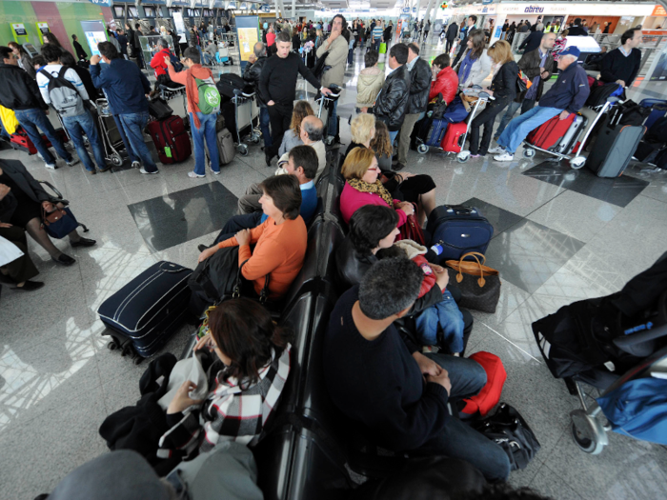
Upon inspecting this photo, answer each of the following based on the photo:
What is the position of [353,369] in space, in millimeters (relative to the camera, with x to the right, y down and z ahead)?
(79, 459, 1209)

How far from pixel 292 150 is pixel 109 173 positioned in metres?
4.00

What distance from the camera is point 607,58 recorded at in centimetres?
609

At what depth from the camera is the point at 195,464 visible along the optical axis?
3.27 ft

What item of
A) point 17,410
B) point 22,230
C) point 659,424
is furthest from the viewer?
point 22,230

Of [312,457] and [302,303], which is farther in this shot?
[302,303]

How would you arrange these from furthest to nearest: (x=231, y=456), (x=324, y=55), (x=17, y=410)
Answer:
(x=324, y=55) > (x=17, y=410) > (x=231, y=456)

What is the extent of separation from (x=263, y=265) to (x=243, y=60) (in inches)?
369

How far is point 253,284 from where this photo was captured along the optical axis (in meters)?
2.23

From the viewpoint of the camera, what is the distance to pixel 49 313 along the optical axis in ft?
8.53

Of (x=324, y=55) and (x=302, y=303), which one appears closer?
(x=302, y=303)

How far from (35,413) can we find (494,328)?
10.7 ft

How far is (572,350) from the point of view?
197 cm

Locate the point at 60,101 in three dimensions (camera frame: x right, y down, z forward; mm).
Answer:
(-3546, -1931, 4078)

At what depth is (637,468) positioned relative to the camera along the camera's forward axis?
70.1 inches

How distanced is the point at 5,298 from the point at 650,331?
459 centimetres

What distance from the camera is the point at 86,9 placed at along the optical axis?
1033cm

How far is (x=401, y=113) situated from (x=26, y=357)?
190 inches

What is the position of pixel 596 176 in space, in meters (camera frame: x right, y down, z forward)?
(4.35, -1.21, 5.20)

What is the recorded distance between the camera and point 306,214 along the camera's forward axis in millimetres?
2643

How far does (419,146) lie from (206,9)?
107ft

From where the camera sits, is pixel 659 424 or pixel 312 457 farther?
pixel 659 424

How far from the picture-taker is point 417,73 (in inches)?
181
